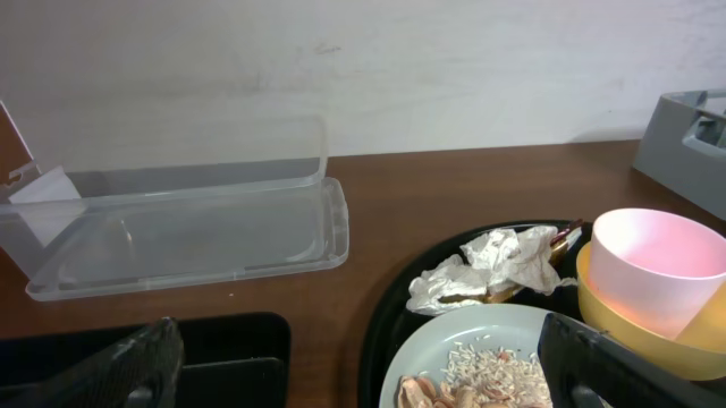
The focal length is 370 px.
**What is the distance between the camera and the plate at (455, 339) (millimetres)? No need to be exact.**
274

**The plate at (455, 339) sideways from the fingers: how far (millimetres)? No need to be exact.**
67 to the right

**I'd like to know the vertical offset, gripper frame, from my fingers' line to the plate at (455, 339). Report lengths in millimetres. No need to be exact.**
139 down

